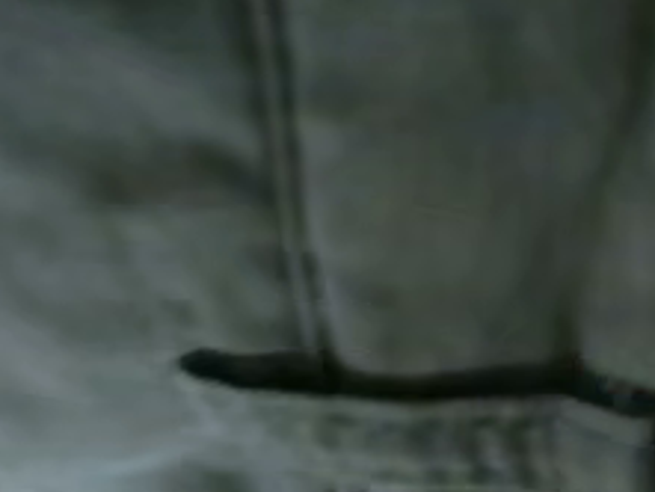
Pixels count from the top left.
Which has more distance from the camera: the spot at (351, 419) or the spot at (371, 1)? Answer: Of the pair the spot at (371, 1) and the spot at (351, 419), the one farther out is the spot at (351, 419).
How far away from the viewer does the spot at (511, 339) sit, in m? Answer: From where the picture was taken, the spot at (511, 339) is about 0.106 m away.
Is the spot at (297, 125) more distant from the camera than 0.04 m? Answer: yes
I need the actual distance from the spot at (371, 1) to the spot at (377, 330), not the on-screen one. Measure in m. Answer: The vector from the spot at (371, 1) to the spot at (377, 330) has a length of 0.039 m.
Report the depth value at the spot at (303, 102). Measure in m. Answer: The z-distance from the camera to the spot at (303, 102) is 0.106 m.
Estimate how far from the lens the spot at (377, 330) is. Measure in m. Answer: The depth of the spot at (377, 330) is 0.116 m.
